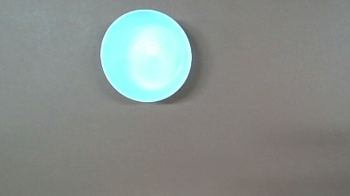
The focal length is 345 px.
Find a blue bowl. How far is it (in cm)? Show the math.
Position in the image: (146, 56)
Endpoints: (99, 56), (192, 56)
Span in the image = 192 - 99 = 93 px
Real span ≈ 12.3 cm
Depth = focal length * real span / span in the image = 345 * 12.3 / 93 = 45.6 cm
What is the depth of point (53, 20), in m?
0.48
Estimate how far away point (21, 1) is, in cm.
47.8
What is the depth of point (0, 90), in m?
0.50
